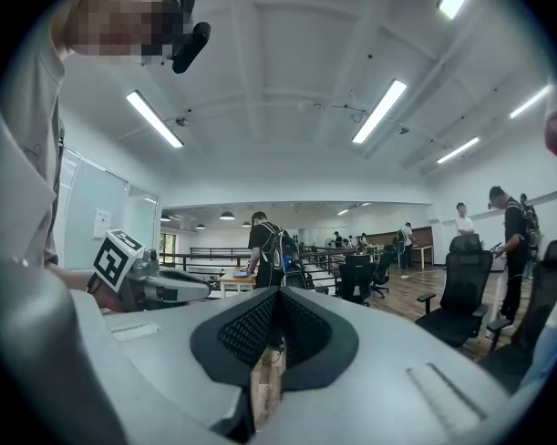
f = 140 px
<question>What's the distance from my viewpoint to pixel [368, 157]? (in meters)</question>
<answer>2.989</answer>
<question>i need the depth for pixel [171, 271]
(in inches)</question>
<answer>7.9</answer>
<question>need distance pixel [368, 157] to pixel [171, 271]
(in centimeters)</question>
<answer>416.0</answer>
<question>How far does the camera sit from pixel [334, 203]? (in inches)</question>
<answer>117.8</answer>
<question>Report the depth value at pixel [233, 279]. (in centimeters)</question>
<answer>170.9</answer>
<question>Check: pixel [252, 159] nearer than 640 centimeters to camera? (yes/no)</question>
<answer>yes</answer>
